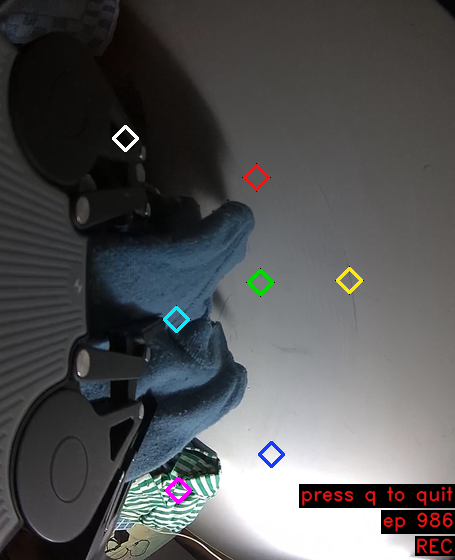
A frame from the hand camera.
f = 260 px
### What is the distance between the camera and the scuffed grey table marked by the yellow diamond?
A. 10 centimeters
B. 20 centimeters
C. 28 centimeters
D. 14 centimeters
B

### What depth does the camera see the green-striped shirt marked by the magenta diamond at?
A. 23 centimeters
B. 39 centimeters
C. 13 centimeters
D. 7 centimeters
B

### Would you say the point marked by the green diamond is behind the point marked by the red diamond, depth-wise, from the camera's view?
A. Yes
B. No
A

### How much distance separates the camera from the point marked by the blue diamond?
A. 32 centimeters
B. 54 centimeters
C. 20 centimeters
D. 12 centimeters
A

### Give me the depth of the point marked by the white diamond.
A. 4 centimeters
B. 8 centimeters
B

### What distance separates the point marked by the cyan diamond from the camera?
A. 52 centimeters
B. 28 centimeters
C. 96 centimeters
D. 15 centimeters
D

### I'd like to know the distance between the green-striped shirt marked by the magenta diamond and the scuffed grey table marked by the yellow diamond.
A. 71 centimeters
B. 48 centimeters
B

